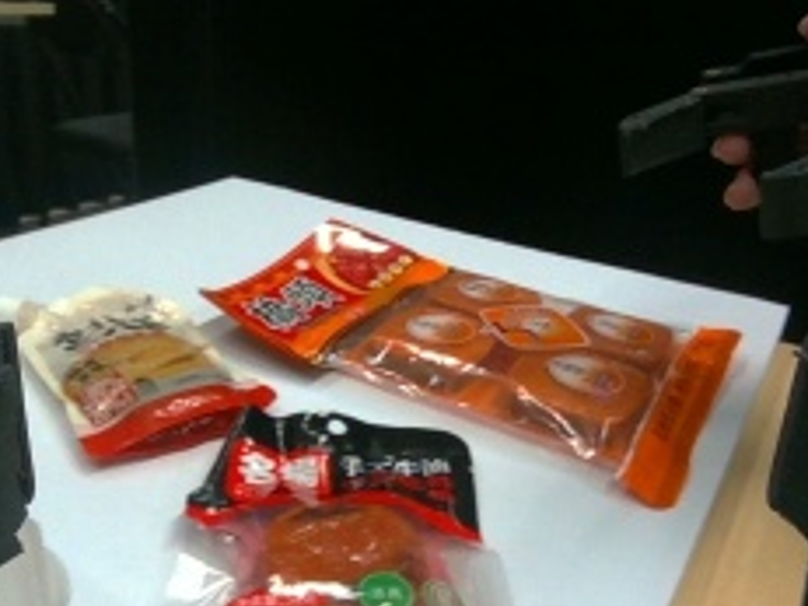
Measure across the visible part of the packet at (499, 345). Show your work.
True size ≈ 26.1 cm
Opposite edges: (279, 262), (704, 423)
Apparent size = √((704 - 279)² + (423 - 262)²) = 454 px
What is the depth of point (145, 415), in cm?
33.2
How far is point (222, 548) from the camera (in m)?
0.268
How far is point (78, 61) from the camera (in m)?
2.481
